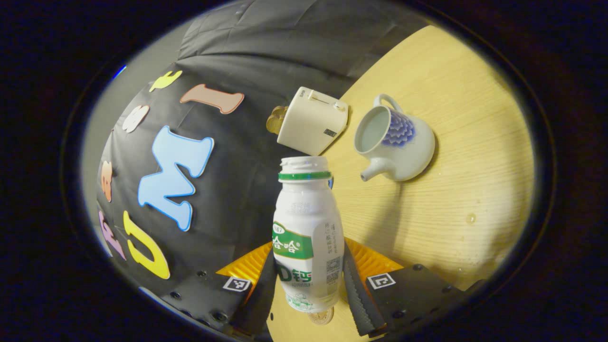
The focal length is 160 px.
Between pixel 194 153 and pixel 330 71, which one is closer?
pixel 194 153

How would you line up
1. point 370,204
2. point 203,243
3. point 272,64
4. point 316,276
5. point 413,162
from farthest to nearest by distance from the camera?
point 272,64
point 203,243
point 370,204
point 413,162
point 316,276

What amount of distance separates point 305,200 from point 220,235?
0.488 meters

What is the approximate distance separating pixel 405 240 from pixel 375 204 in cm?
8.8

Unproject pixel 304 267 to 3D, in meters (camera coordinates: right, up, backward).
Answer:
(-0.002, -0.073, -0.087)

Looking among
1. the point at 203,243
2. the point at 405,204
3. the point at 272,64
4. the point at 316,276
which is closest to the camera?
the point at 316,276

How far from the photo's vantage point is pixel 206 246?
0.392 metres

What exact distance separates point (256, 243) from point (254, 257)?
43.6 cm

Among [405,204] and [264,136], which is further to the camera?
[264,136]

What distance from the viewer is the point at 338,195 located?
332 millimetres

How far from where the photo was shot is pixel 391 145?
0.383 feet

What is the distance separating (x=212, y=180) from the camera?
1.455 feet

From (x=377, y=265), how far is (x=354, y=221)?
17.0cm

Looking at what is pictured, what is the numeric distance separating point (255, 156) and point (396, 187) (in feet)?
1.500

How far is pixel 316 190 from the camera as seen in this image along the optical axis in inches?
3.94

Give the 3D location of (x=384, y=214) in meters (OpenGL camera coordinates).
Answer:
(0.106, -0.063, -0.185)

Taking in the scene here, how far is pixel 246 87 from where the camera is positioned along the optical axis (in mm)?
559

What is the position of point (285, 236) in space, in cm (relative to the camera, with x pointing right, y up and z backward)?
(-1.4, -4.7, -9.3)

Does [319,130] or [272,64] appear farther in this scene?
[272,64]

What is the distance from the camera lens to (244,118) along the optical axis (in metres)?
0.525

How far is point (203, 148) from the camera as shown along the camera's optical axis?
0.444 metres

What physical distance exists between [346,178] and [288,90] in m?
0.569

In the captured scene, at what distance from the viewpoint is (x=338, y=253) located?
99 mm
